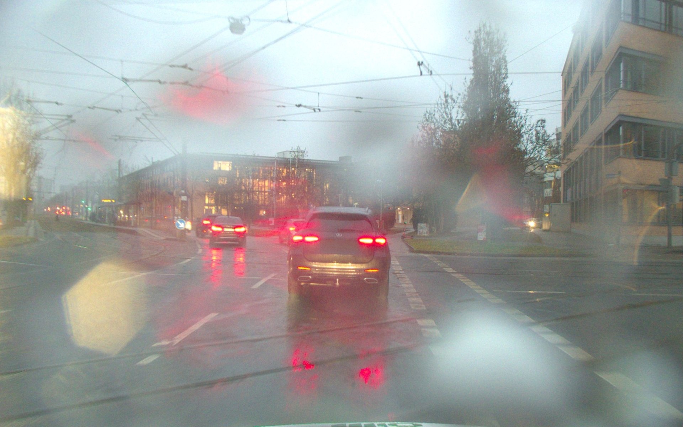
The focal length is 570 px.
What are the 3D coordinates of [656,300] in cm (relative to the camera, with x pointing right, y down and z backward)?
(572, 159, -1062)

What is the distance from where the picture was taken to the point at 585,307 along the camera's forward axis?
9.64 meters

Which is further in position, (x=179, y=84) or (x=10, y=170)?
(x=10, y=170)

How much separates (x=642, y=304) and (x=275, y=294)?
6.28 meters

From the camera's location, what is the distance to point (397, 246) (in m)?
9.57

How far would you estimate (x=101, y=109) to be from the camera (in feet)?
78.0

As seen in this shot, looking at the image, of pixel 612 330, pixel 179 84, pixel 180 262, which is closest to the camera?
pixel 612 330

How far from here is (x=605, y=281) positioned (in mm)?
13826

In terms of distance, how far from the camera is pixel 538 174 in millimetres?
30398

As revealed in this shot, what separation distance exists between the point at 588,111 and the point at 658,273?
105 feet

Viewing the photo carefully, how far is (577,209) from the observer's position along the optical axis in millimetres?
54313

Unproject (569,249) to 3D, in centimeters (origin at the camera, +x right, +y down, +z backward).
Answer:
(1022, 174, -2636)

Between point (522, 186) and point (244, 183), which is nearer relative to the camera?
point (522, 186)

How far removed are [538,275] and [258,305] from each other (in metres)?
8.37

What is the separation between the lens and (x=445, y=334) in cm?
756

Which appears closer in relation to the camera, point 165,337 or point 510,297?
point 165,337

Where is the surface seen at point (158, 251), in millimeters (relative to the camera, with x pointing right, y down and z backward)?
(-11230, 2368, -34290)

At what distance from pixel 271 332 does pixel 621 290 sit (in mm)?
7447

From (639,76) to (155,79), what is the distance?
26.3 metres

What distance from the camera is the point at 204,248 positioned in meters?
35.0

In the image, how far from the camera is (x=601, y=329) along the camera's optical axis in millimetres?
7658

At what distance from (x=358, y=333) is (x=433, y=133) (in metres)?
22.9

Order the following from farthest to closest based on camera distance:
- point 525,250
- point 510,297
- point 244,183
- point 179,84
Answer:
1. point 244,183
2. point 525,250
3. point 179,84
4. point 510,297
